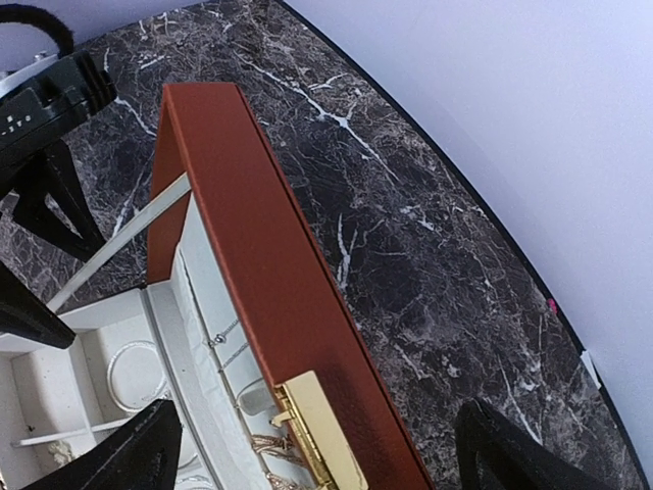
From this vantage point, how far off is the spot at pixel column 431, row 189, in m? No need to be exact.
Estimated at 0.39 metres.
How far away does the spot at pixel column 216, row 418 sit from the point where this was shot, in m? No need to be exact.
0.19 metres, roughly.
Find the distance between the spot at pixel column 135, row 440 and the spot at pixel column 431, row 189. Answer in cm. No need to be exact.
Around 39 centimetres, point to point.
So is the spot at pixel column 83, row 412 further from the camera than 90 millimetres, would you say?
Yep.
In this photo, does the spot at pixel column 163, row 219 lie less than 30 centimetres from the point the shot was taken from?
Yep.
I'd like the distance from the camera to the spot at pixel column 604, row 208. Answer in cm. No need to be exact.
Its depth is about 29 centimetres.
